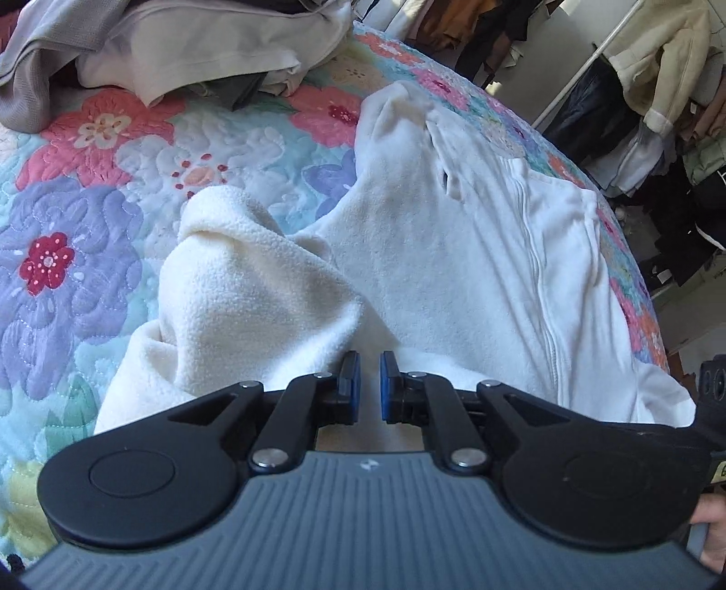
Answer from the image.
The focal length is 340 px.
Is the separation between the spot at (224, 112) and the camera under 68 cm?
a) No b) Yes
b
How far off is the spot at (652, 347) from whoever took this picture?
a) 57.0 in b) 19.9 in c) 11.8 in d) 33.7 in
b
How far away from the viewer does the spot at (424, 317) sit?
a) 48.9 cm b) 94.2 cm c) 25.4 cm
c
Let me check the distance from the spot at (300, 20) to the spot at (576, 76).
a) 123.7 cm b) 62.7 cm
a
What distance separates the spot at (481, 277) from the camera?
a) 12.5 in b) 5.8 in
a
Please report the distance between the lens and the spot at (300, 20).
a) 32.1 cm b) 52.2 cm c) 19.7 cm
a
